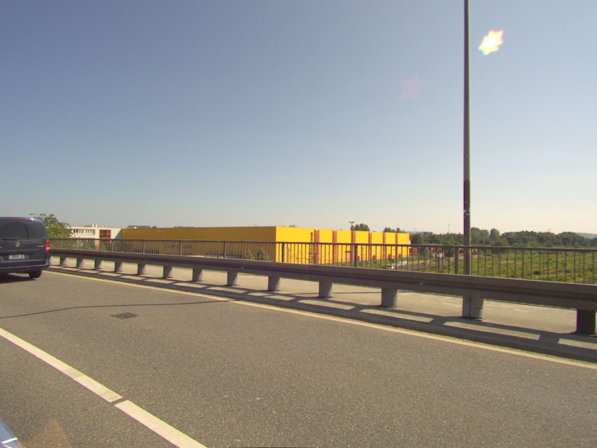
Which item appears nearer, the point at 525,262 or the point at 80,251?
the point at 525,262

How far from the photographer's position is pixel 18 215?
928 centimetres

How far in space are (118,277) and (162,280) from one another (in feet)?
5.76

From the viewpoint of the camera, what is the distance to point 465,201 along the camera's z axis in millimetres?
8636

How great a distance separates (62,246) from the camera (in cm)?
971

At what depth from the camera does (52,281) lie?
1030cm

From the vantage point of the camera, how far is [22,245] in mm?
8877

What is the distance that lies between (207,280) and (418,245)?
540 centimetres

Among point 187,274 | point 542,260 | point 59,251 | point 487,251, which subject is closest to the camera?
point 542,260

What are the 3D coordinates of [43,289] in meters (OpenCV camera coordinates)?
(-6.44, 1.60, 8.98)

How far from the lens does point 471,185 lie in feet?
28.2

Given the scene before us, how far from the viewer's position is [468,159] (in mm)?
8686

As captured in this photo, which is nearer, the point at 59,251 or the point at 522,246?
the point at 522,246

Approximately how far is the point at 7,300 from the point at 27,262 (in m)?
1.85

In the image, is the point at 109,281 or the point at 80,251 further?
the point at 80,251

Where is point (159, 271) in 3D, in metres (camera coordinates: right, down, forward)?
(-4.69, 1.55, 12.26)

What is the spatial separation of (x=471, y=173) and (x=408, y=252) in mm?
2220

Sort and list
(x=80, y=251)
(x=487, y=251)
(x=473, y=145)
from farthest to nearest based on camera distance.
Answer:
1. (x=80, y=251)
2. (x=473, y=145)
3. (x=487, y=251)

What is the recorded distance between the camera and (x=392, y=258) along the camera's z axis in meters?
9.42

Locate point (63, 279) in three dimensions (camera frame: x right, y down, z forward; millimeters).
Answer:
(-7099, 1635, 10814)

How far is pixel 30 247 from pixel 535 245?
11.5 metres

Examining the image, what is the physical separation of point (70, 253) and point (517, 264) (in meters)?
10.9

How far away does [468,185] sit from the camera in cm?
859
